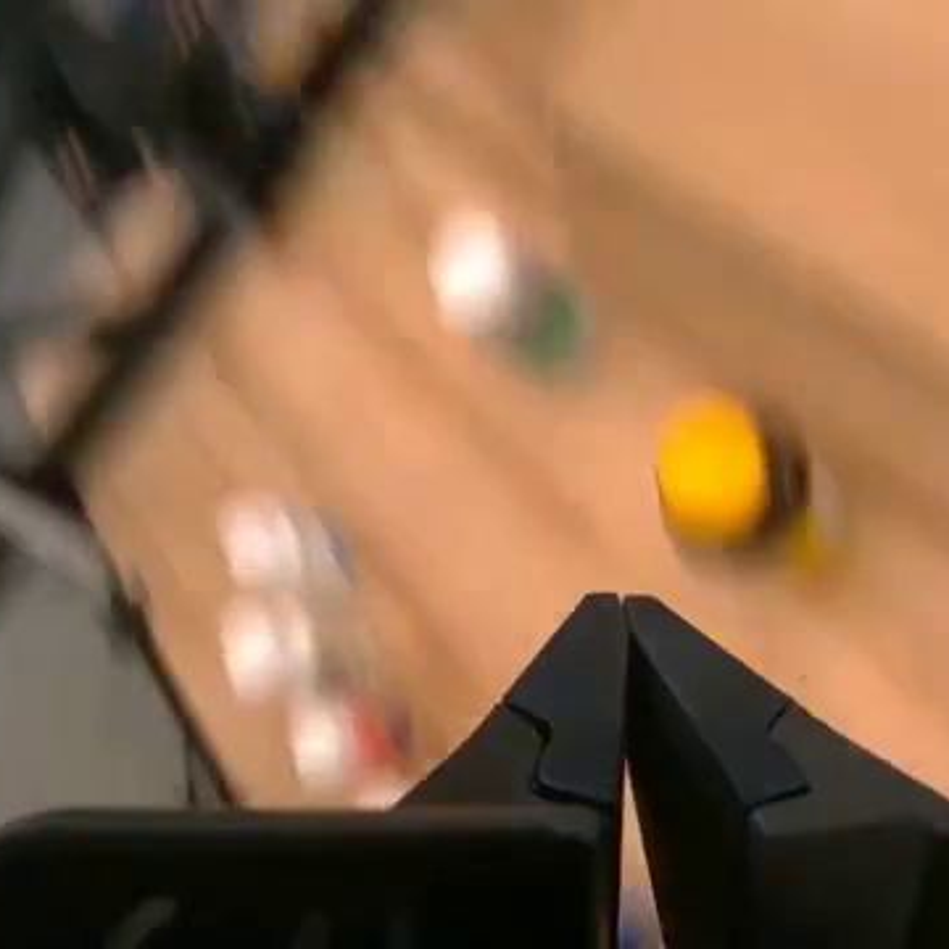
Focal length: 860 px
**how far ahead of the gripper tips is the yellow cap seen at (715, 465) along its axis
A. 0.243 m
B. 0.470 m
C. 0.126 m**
A

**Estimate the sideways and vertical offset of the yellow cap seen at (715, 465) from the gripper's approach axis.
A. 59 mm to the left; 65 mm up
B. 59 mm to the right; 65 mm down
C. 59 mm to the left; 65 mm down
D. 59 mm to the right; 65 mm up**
B

